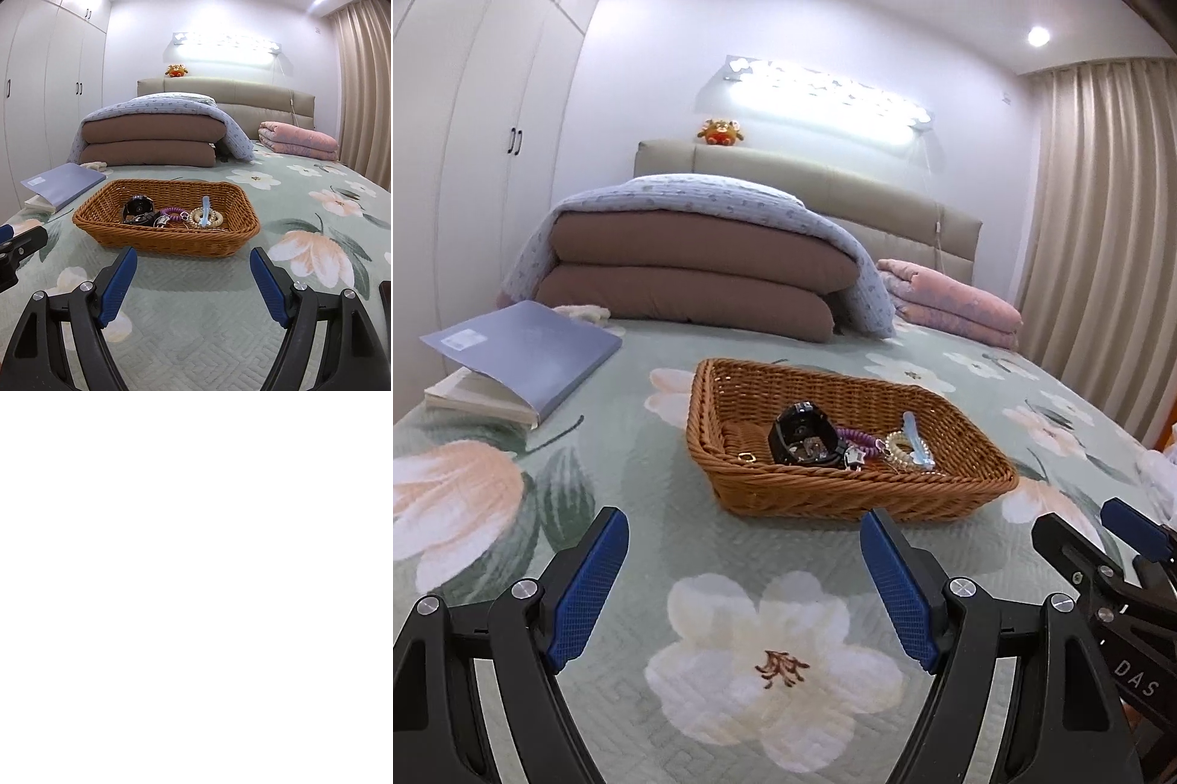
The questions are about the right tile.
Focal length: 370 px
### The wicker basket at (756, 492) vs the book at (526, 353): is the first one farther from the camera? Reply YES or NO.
NO.

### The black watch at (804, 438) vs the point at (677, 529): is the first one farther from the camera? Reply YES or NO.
YES.

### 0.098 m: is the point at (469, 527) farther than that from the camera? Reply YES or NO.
YES.

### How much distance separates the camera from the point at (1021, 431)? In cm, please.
55.9 cm.

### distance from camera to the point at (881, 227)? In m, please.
1.750 m.

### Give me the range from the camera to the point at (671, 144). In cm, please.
144.5 cm.

